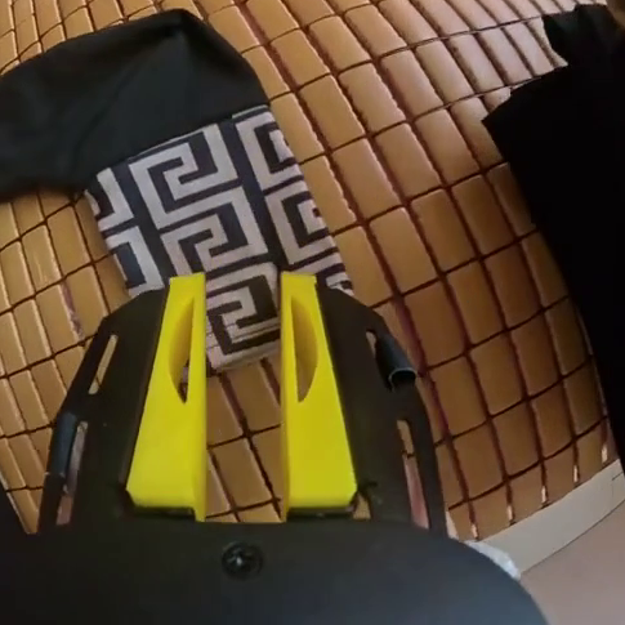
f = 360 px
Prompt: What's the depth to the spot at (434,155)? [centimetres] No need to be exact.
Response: approx. 17 cm

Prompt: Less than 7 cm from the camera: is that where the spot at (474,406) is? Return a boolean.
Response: false

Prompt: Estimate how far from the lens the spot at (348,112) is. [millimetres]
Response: approx. 172 mm

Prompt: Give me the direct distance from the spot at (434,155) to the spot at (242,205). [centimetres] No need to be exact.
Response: approx. 10 cm

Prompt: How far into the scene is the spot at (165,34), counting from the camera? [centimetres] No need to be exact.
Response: approx. 16 cm

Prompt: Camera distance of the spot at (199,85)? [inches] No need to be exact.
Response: approx. 7 in

